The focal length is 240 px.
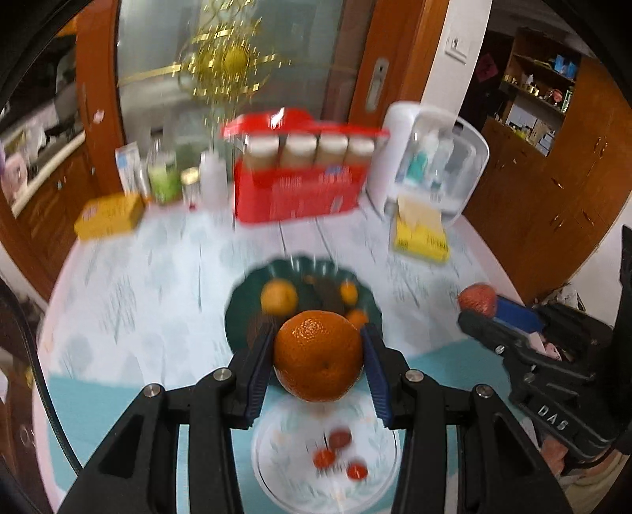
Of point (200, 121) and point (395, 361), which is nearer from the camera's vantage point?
point (395, 361)

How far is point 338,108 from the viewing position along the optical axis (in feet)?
1.77

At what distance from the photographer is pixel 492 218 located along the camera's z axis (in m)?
1.65

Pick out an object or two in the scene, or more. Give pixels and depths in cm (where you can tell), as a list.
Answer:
- clear lid (434, 165)
- red fruit (477, 298): 15.1 cm
- clear plate (272, 435)
- yellow pack (421, 233): 47.8 cm
- dark green plate (236, 312): 34.9 cm
- teal mat (79, 415)

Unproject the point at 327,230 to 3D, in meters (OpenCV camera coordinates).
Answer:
(0.028, -0.082, 0.527)

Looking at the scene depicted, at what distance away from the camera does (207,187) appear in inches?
18.98

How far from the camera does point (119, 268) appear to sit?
14.70 inches

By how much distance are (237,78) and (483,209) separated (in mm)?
2125

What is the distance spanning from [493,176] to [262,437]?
2.28 m

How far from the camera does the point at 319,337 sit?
10.4 centimetres

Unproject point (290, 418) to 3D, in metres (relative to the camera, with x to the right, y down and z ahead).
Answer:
(-0.032, 0.202, 0.280)

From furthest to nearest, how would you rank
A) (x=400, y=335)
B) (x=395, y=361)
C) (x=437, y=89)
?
1. (x=437, y=89)
2. (x=400, y=335)
3. (x=395, y=361)

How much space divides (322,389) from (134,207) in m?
0.57

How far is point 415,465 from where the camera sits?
42 mm

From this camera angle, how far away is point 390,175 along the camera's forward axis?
48.6 centimetres

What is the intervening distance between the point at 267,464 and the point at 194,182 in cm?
56.0

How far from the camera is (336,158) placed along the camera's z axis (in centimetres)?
43.1

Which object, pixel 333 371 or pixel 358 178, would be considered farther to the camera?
pixel 358 178
